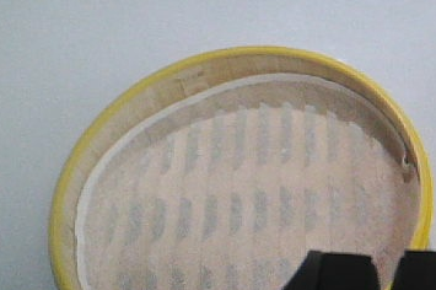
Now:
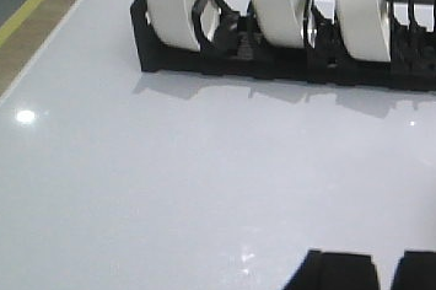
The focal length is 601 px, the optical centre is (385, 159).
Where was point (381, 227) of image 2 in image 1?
[402, 108]
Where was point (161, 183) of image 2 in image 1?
[147, 71]
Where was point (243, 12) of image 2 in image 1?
out of view
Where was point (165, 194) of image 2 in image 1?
hidden
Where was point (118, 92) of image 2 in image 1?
out of view
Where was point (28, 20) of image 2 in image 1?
out of view
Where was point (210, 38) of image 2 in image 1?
out of view
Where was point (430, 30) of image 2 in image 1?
out of view
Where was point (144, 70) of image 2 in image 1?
out of view
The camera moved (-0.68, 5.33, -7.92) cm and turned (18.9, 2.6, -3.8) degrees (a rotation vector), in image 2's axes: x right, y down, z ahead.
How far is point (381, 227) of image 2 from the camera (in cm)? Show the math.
In image 1: (402, 108)
Lens distortion: small
Without the rotation = (402, 108) rotated by (-18.9, -2.6, 3.8) degrees = (371, 310)
Parallax in y = 310 - 227 = 83 px
Pixels from centre = 310 - 159 = 151 px
Depth = (focal length × move down - pixels from centre × move ahead) / parallax = (601 × 5.33 - 151 × (-7.92)) / 83 = (3203.33 - (-1195.92)) / 83 = 4399.25 / 83 = 53.0 cm
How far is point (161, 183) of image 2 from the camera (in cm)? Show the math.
In image 1: (147, 71)
Lens distortion: small
Without the rotation = (147, 71) rotated by (-18.9, -2.6, 3.8) degrees = (114, 254)
Parallax in y = 254 - 183 = 71 px
Pixels from centre = 254 - 159 = 95 px
Depth = (focal length × move down - pixels from centre × move ahead) / parallax = (601 × 5.33 - 95 × (-7.92)) / 71 = (3203.33 - (-752.4)) / 71 = 3955.73 / 71 = 55.7 cm
